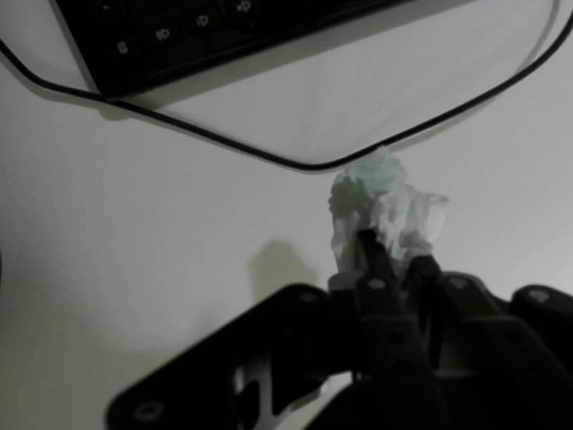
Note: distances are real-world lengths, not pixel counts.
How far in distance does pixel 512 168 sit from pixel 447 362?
18.7cm

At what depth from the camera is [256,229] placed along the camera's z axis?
286mm

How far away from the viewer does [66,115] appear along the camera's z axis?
256mm

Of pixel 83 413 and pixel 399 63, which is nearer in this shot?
pixel 399 63

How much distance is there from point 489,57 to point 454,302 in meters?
0.17

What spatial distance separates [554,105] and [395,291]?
19.1cm

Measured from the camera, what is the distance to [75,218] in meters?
0.28

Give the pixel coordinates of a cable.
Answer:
(312,167)

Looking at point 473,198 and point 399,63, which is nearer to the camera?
point 399,63

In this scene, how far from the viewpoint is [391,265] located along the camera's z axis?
0.14 m

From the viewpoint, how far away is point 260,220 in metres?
0.28

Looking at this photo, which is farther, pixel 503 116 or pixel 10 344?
pixel 10 344

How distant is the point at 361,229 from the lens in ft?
0.54

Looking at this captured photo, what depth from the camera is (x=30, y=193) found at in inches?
10.84

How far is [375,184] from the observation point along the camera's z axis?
15.7cm

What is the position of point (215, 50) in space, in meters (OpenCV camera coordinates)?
(-0.032, -0.075, 0.221)

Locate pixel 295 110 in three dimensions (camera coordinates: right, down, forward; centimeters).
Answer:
(0.5, -5.5, 25.6)

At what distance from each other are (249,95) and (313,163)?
0.166ft
